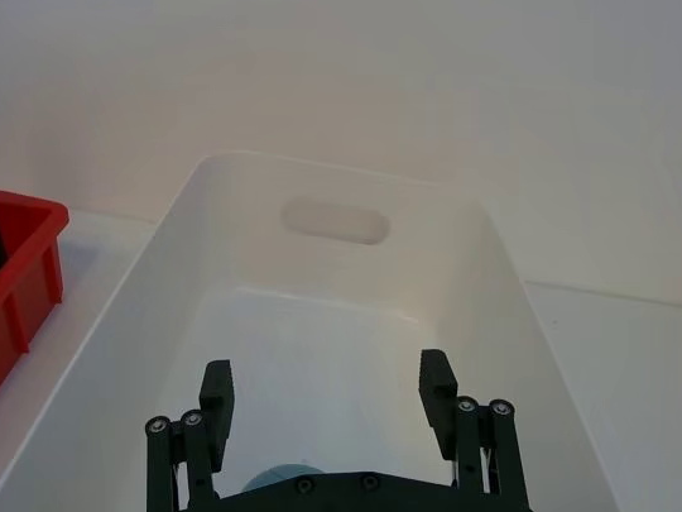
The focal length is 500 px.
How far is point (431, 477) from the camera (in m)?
0.275
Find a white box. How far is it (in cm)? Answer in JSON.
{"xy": [315, 276], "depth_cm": 38.2}
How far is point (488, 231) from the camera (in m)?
0.310
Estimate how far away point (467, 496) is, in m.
0.108
